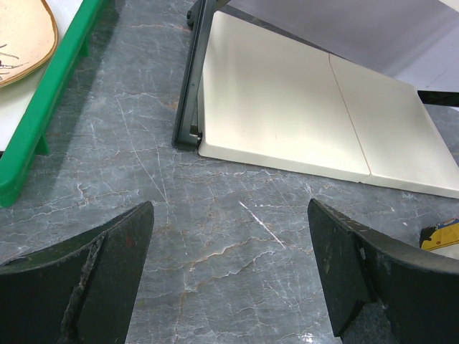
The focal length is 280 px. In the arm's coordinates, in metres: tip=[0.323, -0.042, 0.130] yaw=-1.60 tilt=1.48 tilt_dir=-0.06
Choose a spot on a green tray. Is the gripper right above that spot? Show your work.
Green tray: pixel (27, 142)
Where the gripper would land: (178, 266)
Offset right in the picture ≈ -0.121 m
Offset up in the picture ≈ 0.051 m
Picture right, in the arm's axes = (cos(yaw), sin(yaw)) = (cos(-1.60), sin(-1.60)) = (-0.029, -1.000)
Picture up, in the arm's axes = (-sin(yaw), cos(yaw)) = (1.000, -0.029)
Move = offset right × picture right + offset up × picture up = -0.121 × (-0.029, -1.000) + 0.051 × (1.000, -0.029) = (0.055, 0.120) m
Target = tip + move = (0.323, -0.042) + (0.055, 0.120) = (0.378, 0.078) m
Length of the move = √(0.055² + 0.120²) = 0.132 m
Lined up (within 0.02 m)? 0.132 ≥ 0.02, so no
